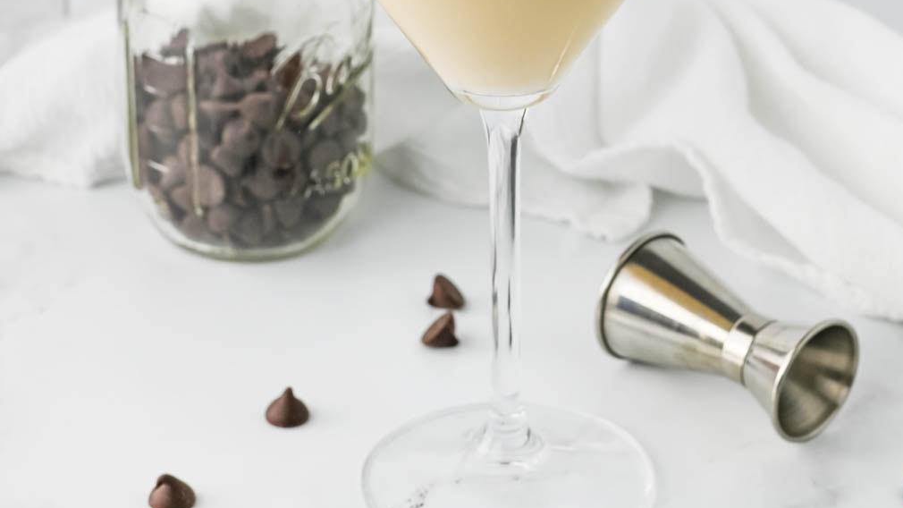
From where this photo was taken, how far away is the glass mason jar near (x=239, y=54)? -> 711 mm
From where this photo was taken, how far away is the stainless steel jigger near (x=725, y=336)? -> 663 mm
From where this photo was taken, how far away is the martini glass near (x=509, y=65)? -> 613 mm
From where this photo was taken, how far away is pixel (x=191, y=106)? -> 713 mm
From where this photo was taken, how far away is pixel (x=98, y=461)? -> 643 mm
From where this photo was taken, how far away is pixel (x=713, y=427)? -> 665 mm
